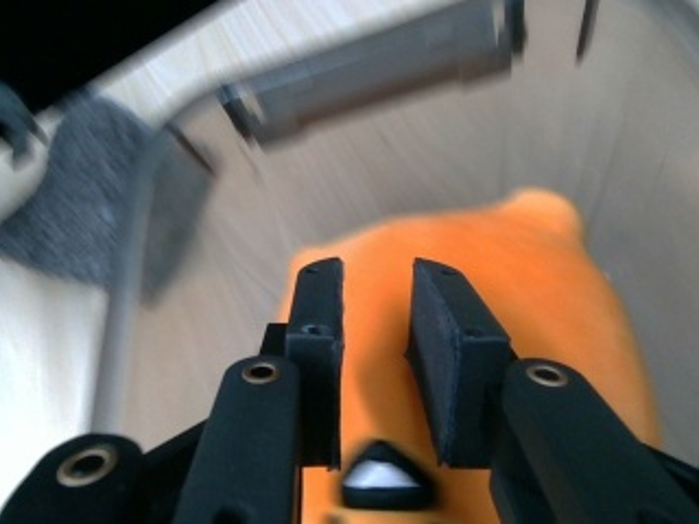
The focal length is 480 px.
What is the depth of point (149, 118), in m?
0.378
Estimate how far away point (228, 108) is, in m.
0.160
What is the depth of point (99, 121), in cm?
32.4
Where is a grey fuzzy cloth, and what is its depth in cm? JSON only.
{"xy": [57, 234], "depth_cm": 29.8}
